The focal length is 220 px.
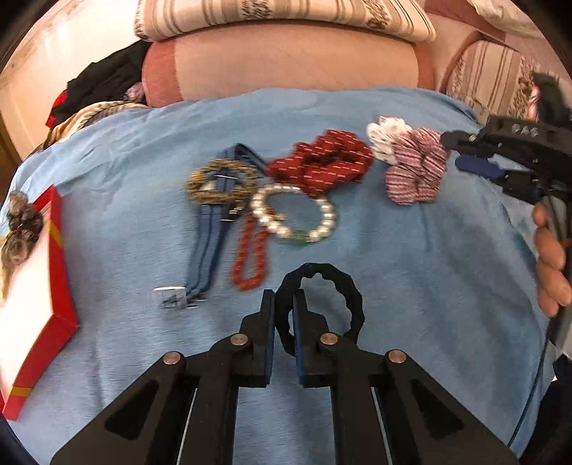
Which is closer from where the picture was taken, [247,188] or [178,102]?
[247,188]

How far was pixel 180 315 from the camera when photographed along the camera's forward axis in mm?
133

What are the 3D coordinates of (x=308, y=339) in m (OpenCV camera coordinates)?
(0.009, 0.039, 0.079)

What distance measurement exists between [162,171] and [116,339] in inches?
7.25

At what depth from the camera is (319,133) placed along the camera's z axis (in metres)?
0.257

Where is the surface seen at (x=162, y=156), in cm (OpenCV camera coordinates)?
(-15.6, -10.6, 23.5)

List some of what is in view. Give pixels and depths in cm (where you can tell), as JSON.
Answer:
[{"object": "red-edged box", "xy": [54, 286]}, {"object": "red bead bracelet", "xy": [248, 257]}, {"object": "pearl bracelet", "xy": [327, 215]}, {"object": "blue cloth", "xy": [429, 286], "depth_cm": 14.6}, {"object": "brown scrunchie", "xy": [21, 229]}, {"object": "blue striped strap", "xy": [207, 246], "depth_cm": 16.1}]

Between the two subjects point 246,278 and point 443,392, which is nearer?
point 443,392

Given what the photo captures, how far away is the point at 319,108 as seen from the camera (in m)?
0.309

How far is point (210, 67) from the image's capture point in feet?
1.129

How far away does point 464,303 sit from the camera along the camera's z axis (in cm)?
13.3

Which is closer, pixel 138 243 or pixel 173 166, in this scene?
pixel 138 243

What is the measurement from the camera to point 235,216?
0.596 ft

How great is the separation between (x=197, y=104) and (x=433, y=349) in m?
0.496

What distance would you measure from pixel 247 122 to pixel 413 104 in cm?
38.6

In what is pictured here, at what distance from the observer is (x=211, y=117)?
0.959ft

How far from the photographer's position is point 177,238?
166 millimetres

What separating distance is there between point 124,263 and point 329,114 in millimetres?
329
